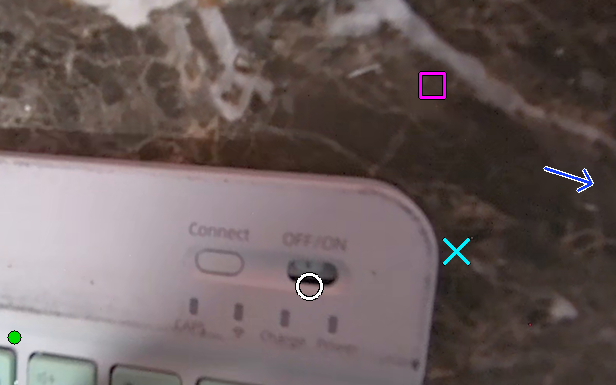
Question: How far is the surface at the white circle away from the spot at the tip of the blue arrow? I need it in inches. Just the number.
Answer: 2.0

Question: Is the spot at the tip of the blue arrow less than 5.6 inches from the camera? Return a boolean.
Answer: true

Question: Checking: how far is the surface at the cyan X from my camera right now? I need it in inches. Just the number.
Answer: 4.1

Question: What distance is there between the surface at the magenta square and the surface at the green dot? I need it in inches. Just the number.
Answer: 3.4

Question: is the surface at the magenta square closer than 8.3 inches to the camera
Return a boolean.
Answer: true

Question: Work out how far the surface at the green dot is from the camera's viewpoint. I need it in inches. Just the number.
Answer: 3.4

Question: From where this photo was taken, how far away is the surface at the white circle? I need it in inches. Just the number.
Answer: 3.7

